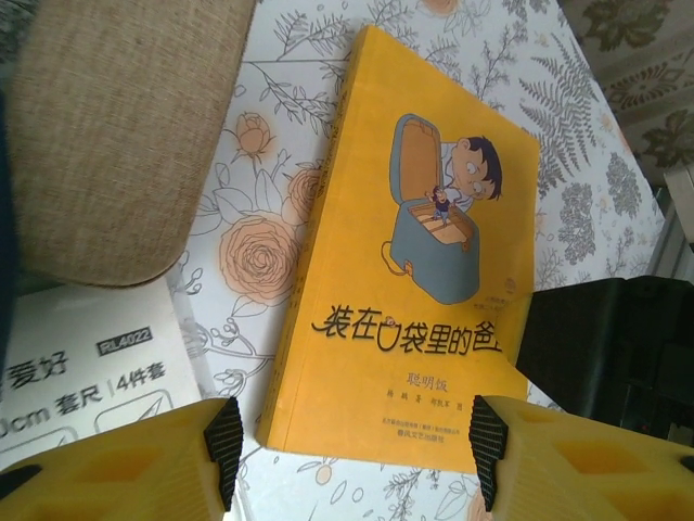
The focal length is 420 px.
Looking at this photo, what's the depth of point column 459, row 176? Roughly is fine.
24 centimeters
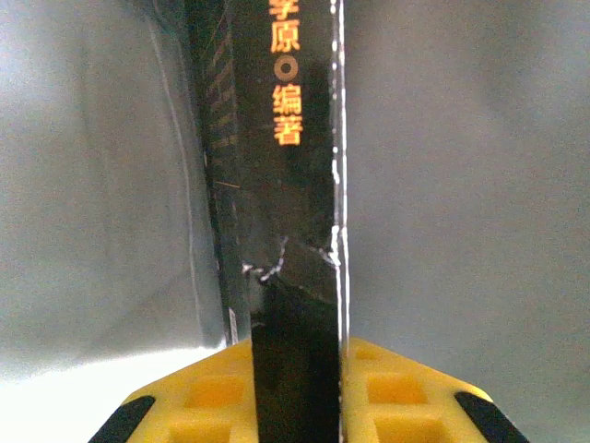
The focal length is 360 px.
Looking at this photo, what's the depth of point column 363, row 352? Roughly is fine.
8 centimeters
